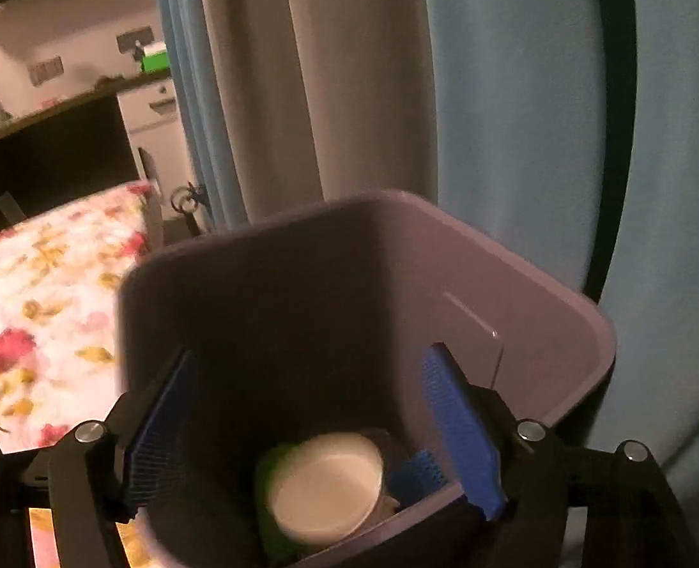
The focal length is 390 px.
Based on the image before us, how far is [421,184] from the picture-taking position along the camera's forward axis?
1.062 ft

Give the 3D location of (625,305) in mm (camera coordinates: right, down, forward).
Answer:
(133, 13, 156)

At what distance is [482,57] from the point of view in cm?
19.1

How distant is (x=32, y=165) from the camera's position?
3.852 feet

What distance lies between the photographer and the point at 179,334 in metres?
0.27

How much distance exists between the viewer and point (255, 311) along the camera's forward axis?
1.015ft

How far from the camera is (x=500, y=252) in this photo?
23.8 centimetres

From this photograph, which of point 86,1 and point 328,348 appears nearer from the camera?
point 328,348

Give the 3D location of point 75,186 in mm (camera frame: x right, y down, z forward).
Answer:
(-1097, -379, 1276)

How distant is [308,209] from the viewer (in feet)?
1.00

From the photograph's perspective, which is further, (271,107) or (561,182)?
(271,107)

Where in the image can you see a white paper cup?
[326,493]

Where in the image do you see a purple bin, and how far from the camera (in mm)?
[533,349], 227 mm

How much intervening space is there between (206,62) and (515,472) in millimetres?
520

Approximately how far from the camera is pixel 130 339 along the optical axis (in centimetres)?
19.2

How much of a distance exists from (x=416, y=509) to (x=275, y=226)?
0.23 meters

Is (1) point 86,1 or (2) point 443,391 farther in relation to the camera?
(1) point 86,1

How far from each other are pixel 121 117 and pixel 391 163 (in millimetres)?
1236

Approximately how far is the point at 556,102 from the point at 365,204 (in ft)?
0.60
